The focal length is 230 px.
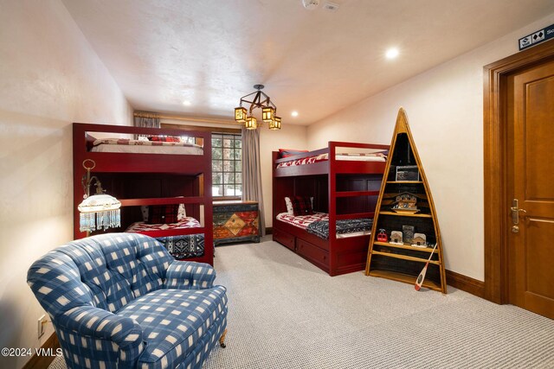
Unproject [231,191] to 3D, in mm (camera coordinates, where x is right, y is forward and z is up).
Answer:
(-987, 5090, -150)

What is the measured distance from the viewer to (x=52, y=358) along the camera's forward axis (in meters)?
1.54

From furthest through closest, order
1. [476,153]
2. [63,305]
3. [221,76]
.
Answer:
[221,76] > [476,153] > [63,305]

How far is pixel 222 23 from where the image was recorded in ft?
6.41

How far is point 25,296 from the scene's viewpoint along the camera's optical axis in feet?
4.49

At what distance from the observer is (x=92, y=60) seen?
2.30 m

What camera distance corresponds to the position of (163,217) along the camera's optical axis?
3.23 metres

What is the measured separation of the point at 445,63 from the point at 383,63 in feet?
2.25

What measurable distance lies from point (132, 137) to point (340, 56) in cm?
335

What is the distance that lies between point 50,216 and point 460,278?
3.69 m

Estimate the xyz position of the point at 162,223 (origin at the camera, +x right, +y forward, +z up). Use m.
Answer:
(-1.58, 3.22, -0.54)

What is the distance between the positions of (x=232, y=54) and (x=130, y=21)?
0.89 metres

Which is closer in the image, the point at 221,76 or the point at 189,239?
the point at 189,239

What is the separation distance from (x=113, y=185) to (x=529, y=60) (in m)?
4.54

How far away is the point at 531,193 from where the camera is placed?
6.79 feet

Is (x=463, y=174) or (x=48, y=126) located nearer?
(x=48, y=126)

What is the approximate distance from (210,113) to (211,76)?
1.61 m

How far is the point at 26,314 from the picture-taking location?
1363mm

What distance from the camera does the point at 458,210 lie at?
2514 mm

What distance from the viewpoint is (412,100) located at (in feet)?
9.82

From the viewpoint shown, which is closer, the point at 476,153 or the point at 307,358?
the point at 307,358

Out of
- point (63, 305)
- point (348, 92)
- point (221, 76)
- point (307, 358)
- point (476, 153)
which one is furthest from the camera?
point (348, 92)

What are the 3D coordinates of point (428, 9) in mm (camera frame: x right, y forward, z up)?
(1163, 1794, 1345)
